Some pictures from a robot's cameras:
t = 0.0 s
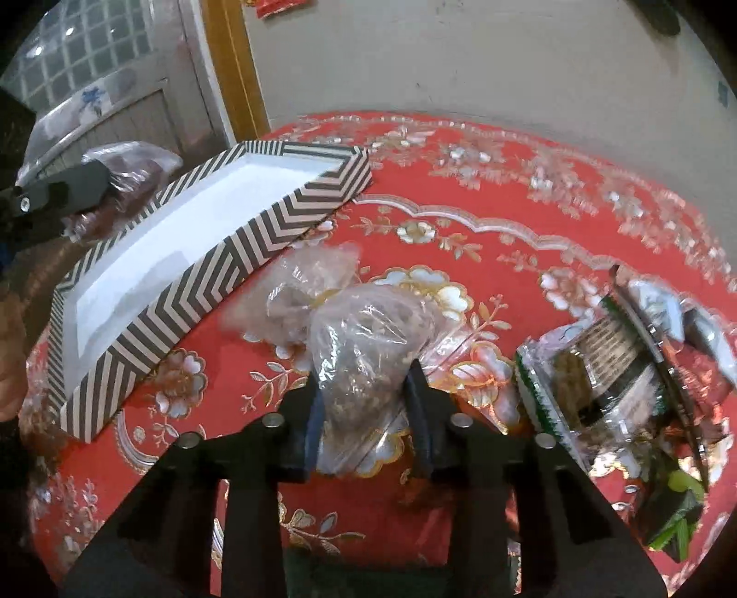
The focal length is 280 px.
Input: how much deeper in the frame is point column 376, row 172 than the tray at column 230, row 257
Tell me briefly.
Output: Point column 376, row 172 is 107 mm farther back.
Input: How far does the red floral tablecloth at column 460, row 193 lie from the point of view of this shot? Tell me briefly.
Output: It's roughly 231 mm from the lens.
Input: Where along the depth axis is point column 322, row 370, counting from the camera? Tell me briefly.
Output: That's 111 mm.
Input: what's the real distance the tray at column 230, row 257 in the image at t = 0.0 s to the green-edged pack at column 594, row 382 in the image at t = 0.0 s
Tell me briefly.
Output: Somewhere around 199 mm.
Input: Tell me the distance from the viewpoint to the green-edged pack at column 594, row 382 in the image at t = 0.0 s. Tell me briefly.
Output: I'd estimate 71 mm.
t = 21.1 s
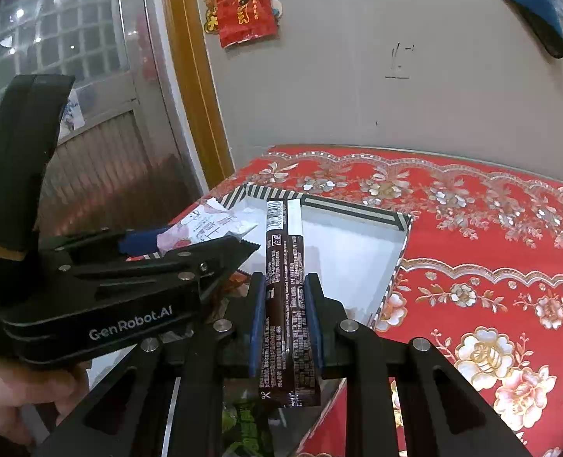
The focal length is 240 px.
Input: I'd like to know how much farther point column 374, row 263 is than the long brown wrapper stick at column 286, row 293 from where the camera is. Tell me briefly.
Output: Depth difference is 94 mm.
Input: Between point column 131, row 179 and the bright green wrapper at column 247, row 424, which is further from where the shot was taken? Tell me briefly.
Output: Point column 131, row 179, by depth.
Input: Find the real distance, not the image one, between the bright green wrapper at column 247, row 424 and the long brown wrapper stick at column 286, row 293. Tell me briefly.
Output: Close to 83 mm.
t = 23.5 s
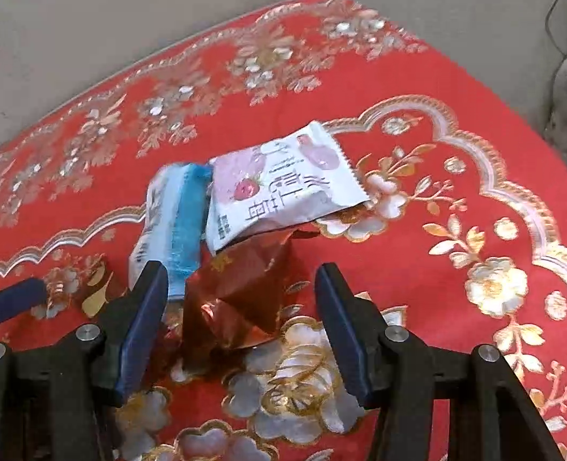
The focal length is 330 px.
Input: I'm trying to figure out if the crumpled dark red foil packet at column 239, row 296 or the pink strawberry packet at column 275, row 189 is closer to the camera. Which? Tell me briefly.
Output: The crumpled dark red foil packet is the nearer one.
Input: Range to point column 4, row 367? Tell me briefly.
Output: Estimated at 53 mm.
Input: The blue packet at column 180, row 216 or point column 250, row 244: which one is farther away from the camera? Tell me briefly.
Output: Probably the blue packet at column 180, row 216.
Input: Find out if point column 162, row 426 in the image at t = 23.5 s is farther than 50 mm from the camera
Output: Yes
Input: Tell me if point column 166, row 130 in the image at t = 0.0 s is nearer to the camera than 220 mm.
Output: No
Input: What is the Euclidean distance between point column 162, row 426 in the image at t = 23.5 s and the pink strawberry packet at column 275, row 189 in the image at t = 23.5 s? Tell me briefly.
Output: It comes to 124 mm.
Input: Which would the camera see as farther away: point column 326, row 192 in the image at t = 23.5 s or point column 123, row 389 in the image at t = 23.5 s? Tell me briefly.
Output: Point column 326, row 192 in the image at t = 23.5 s is deeper.
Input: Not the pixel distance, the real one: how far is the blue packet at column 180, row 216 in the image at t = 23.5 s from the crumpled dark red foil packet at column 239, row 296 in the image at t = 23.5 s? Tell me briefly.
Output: About 61 mm apart.
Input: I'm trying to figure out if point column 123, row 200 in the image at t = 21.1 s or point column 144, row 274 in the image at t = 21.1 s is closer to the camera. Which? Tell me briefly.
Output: point column 144, row 274 in the image at t = 21.1 s
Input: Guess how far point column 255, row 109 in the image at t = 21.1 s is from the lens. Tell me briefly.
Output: 555 mm from the camera.
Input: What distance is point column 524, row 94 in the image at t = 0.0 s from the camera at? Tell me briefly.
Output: 321 mm or so.
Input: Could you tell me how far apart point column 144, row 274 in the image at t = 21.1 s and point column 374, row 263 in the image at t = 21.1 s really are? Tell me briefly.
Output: 196 mm or so.
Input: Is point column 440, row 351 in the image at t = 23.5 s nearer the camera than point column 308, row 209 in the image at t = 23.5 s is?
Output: Yes
